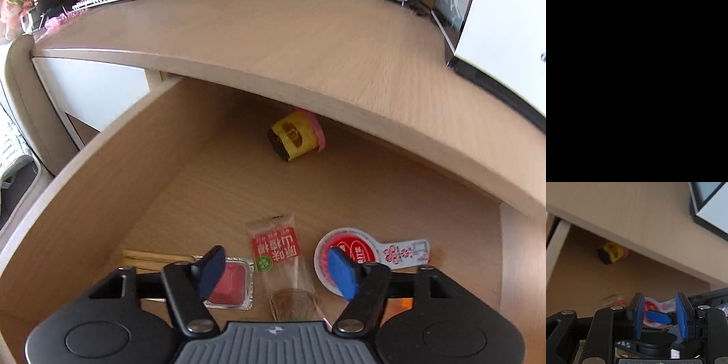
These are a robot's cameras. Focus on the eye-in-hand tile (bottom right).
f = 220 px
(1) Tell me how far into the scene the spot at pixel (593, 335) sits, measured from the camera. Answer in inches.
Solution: 3.2 in
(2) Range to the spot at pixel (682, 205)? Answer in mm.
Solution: 474 mm
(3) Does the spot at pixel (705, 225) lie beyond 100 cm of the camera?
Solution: no
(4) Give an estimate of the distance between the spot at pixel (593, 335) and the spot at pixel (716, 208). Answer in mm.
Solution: 408 mm
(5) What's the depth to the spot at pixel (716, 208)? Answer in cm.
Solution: 41.8 cm
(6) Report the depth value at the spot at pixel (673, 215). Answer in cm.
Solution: 42.8 cm
